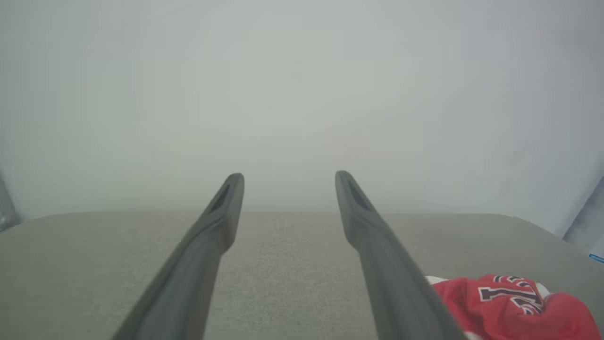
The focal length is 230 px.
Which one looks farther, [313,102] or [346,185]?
[313,102]

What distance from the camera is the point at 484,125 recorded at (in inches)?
25.10

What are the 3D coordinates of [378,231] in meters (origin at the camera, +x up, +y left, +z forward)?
(-0.021, -0.024, 0.073)

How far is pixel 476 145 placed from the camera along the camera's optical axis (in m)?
0.66

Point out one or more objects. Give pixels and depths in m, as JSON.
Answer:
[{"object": "garment", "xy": [515, 302], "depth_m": 0.190}]

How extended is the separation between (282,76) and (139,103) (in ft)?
1.01

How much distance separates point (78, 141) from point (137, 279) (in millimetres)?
408

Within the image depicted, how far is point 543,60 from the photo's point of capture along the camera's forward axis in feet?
1.94

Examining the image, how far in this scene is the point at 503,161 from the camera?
70.6 cm

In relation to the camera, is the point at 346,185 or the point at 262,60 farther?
the point at 262,60

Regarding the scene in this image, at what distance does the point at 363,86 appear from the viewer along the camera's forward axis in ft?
1.76

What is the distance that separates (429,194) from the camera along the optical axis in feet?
2.30

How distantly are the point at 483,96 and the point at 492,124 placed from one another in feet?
0.32

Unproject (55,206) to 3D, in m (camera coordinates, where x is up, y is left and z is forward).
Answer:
(-0.104, 0.597, 0.536)

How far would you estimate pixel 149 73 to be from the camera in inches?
18.06

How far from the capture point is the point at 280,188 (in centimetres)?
60.6

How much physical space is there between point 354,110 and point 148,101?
17.84 inches

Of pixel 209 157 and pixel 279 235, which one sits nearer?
pixel 279 235
